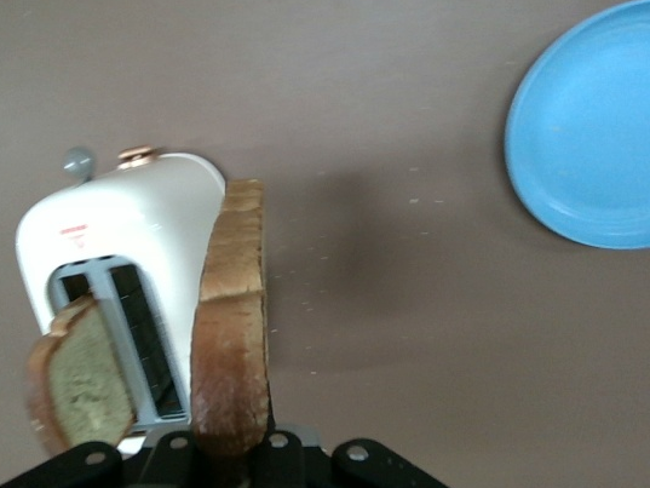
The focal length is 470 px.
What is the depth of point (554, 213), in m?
0.408
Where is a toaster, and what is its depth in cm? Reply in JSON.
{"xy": [121, 236], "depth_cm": 32.4}
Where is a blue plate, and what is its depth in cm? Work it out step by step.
Location: (579, 121)
Edge pixels: (577, 26), (577, 241)
Apparent size = 241 − 26 = 215 px
True size ≈ 17.8 cm
Depth = focal length × true size ÷ apparent size = 470 × 17.8 ÷ 215 = 38.9 cm
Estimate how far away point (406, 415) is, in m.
0.504
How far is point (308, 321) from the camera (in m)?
0.495
